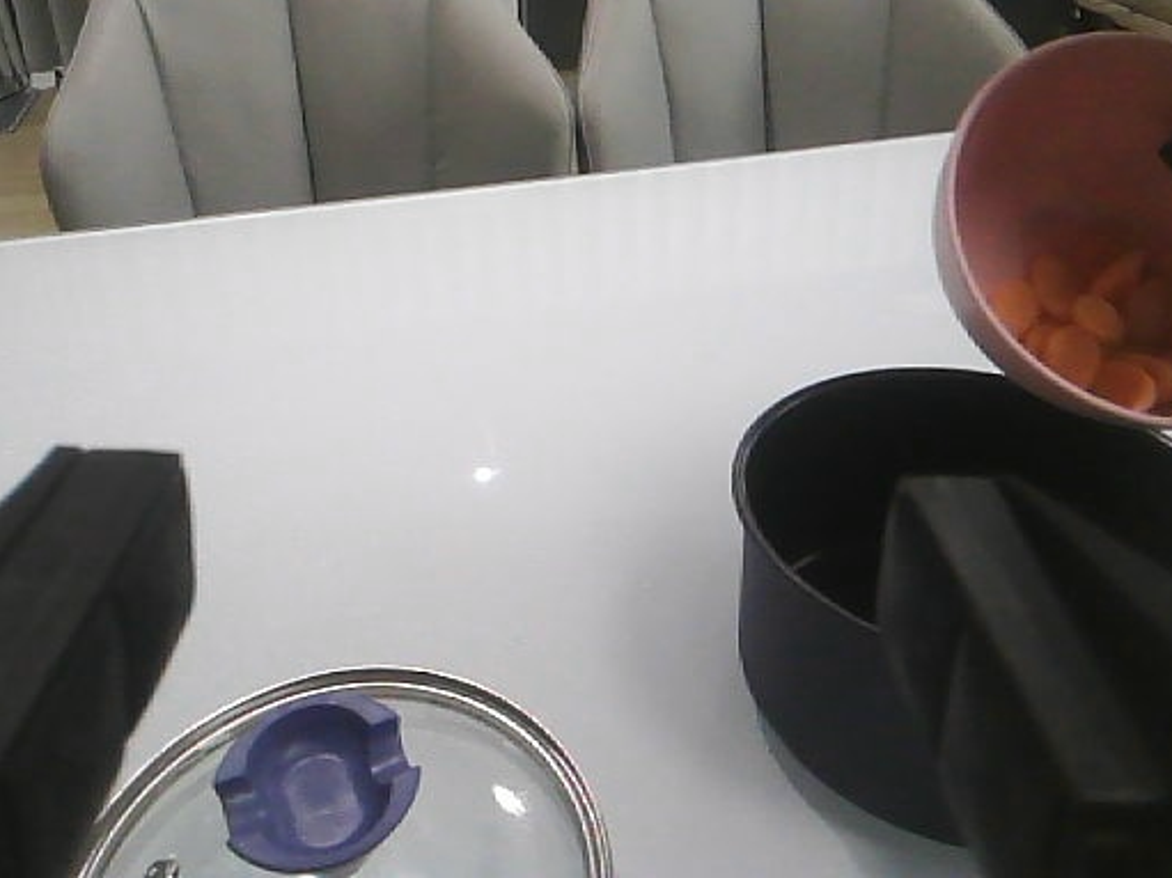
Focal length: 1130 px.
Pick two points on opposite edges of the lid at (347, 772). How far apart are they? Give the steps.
Actual span ≈ 15.4 cm
Edges: (138, 772), (579, 772)
Apparent span = 579 - 138 = 441 px
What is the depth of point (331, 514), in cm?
53.9
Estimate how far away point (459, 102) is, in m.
1.10
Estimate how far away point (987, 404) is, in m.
0.47
